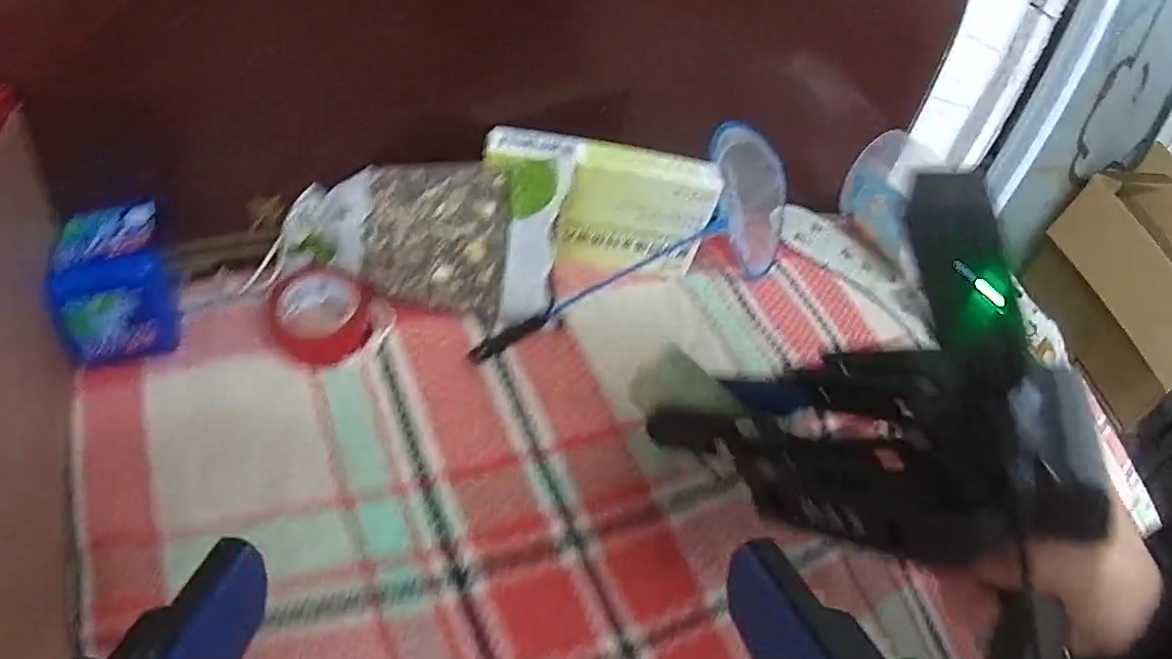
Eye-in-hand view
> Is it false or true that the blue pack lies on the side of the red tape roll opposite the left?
False
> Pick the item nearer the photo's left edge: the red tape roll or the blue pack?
The blue pack
